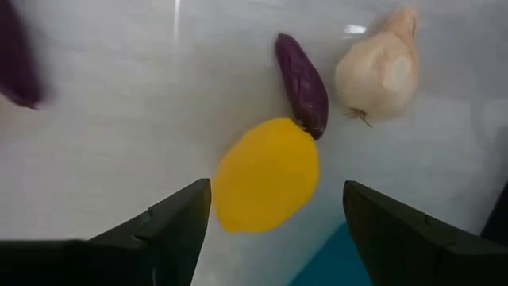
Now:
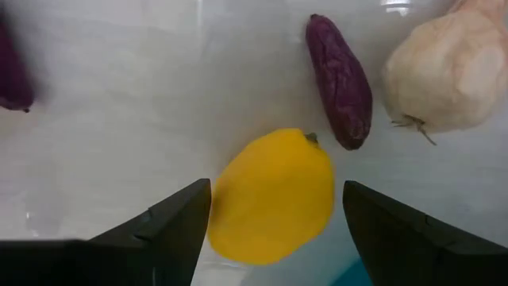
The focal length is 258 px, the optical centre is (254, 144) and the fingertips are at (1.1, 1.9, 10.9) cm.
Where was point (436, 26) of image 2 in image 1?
[367, 43]
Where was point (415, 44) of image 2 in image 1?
[353, 55]
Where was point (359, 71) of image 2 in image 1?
[317, 76]
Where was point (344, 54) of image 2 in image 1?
[305, 63]
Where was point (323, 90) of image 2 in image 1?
[289, 91]
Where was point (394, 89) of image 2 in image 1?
[341, 88]
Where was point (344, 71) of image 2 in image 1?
[305, 76]
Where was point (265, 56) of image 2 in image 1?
[242, 65]
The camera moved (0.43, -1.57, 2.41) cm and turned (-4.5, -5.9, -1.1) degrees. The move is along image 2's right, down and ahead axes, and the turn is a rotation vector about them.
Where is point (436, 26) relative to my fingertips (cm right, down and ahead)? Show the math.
Match in image 1: (367, 43)
Lens distortion: small
Without the rotation = (367, 43) rotated by (4.5, 5.9, 1.1) degrees = (407, 15)
Parallax in x = 407 - 436 = -29 px
Pixels from centre = 407 - 254 = 153 px
Depth = (focal length · move right - pixels from centre · move ahead) / parallax = (258 · 0.43 - 153 · 2.41) / (-29) = (110.94 - 368.73) / (-29) = -257.79 / (-29) = 8.9 cm
Right of the camera = (x - centre x) · depth / focal length = (436 - 254) · 8.9 / 258 = 6.3 cm
Down from the camera = (y - centre y) · depth / focal length = (26 - 144) · 8.9 / 258 = -4.1 cm
Offset = (right, down, depth) - fingertips = (6.3, -4.1, 8.9) - (1.1, 1.9, 10.9) = (5.2, -6.0, -2.0) cm
Between the fingers? no
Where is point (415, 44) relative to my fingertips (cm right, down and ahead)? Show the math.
Match in image 1: (353, 55)
Lens distortion: small
Without the rotation = (353, 55) rotated by (4.5, 5.9, 1.1) degrees = (391, 29)
Parallax in x = 391 - 415 = -24 px
Pixels from centre = 391 - 254 = 137 px
Depth = (focal length · move right - pixels from centre · move ahead) / parallax = (258 · 0.43 - 137 · 2.41) / (-24) = (110.94 - 330.17) / (-24) = -219.23 / (-24) = 9.1 cm
Right of the camera = (x - centre x) · depth / focal length = (415 - 254) · 9.1 / 258 = 5.7 cm
Down from the camera = (y - centre y) · depth / focal length = (44 - 144) · 9.1 / 258 = -3.5 cm
Offset = (right, down, depth) - fingertips = (5.7, -3.5, 9.1) - (1.1, 1.9, 10.9) = (4.6, -5.4, -1.8) cm
Between the fingers? no
